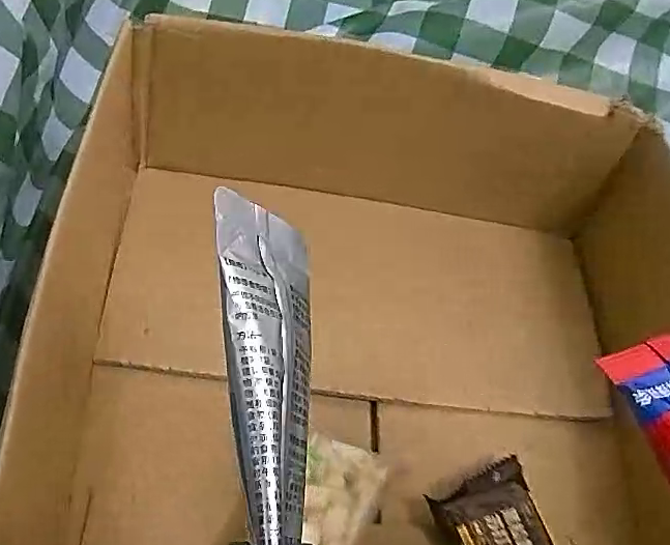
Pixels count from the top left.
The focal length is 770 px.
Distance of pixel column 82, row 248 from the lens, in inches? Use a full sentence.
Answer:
From the lens, pixel column 82, row 248 is about 12 in away.
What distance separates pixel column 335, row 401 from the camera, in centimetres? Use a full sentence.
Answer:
Pixel column 335, row 401 is at a depth of 36 cm.
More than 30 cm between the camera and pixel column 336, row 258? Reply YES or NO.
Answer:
YES.
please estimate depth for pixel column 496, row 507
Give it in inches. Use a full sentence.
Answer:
The distance between the lens and pixel column 496, row 507 is 12 in.
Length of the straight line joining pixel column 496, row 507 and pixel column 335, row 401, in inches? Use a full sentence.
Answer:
In the real scene, pixel column 496, row 507 and pixel column 335, row 401 are separated by 4 in, point to point.
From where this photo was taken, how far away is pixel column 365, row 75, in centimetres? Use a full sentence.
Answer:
Pixel column 365, row 75 sits 38 cm from the camera.
